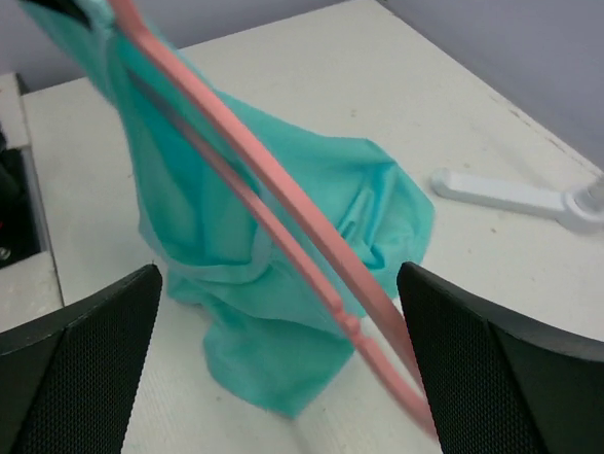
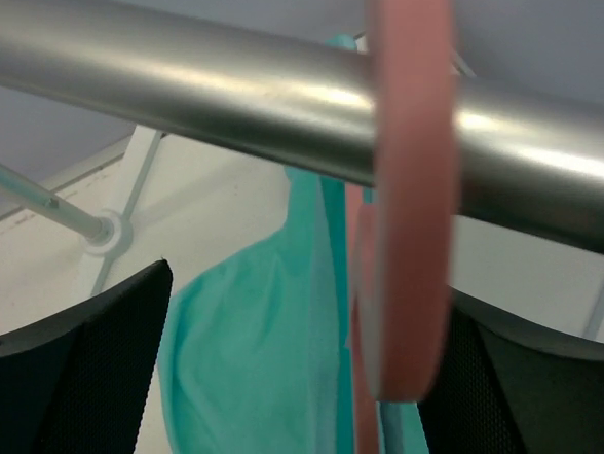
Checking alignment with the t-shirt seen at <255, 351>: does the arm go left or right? Left
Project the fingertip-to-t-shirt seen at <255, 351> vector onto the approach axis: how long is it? 88 mm
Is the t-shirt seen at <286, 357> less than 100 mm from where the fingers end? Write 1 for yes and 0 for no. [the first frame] 0
